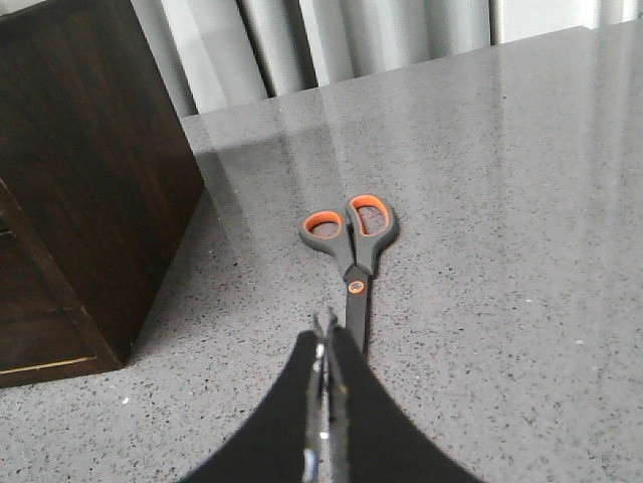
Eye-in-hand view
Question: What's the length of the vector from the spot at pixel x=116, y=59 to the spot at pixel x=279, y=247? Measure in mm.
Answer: 189 mm.

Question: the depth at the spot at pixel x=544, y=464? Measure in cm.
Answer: 21.6 cm.

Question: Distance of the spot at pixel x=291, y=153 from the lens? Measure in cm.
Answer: 55.7 cm.

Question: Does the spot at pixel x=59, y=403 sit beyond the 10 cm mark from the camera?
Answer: Yes.

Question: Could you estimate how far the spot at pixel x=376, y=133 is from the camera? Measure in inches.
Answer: 21.7 in.

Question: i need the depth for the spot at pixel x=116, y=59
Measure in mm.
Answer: 374 mm.

